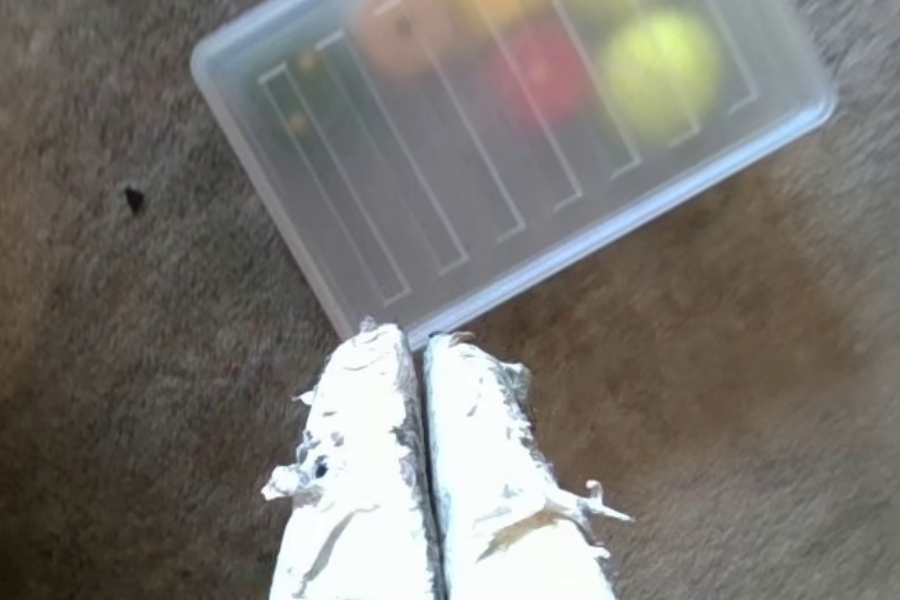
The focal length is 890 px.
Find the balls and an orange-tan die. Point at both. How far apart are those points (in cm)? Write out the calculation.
Balls: at (660, 71), depth ≈ 44.9 cm
Orange-tan die: at (405, 29), depth ≈ 45.2 cm
Offset in the image plane ≈ 13.2 cm
Depth offset = 45.2 - 44.9 = 0.3 cm
Total distance = sqrt(offset in the image plane^2 + depth offset^2) = sqrt(13.2^2 + 0.3^2) = 13.2 cm
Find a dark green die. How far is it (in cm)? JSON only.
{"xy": [301, 100], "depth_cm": 45.0}
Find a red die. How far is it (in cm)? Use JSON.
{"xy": [543, 71], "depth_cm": 45.3}
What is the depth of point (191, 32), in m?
0.508
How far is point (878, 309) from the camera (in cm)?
52.7
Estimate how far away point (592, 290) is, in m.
0.524
